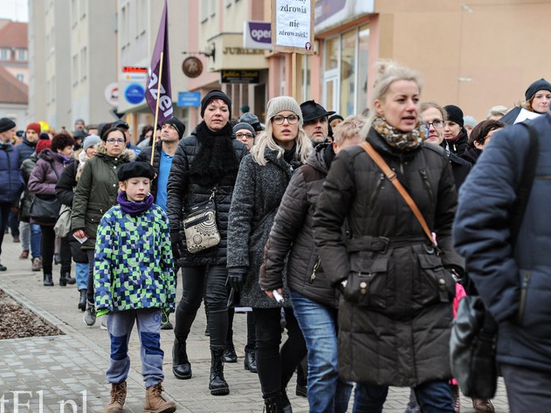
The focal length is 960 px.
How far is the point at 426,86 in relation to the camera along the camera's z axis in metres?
17.5

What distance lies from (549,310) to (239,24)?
23.8 m

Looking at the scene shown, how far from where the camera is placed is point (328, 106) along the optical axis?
69.5 ft

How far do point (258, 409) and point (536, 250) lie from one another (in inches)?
127

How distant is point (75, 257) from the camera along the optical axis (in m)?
10.1

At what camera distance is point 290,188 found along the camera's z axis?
16.9 ft

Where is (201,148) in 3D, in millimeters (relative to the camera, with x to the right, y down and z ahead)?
(-552, -428, 7121)

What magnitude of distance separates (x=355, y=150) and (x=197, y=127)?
10.1 feet

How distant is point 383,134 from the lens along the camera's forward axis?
4.30 m

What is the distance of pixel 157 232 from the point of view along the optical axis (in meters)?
6.11

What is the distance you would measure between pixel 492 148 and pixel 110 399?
3.55m

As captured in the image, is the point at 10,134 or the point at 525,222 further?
the point at 10,134

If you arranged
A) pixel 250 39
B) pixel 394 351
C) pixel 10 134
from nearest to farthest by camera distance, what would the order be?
pixel 394 351 < pixel 10 134 < pixel 250 39

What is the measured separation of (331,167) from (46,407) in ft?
9.12

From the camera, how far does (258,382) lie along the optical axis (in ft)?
22.8

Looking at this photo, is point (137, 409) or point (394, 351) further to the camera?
point (137, 409)

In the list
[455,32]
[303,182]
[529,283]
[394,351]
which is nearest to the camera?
[529,283]

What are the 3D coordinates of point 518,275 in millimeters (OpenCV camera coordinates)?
(843, 240, 3334)

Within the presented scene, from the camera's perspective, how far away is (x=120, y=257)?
19.7ft

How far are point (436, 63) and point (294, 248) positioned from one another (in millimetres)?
13080

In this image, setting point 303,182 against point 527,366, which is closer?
point 527,366

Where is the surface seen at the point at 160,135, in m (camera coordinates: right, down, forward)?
(-1.09, -0.67, 9.09)

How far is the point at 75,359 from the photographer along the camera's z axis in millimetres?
7558
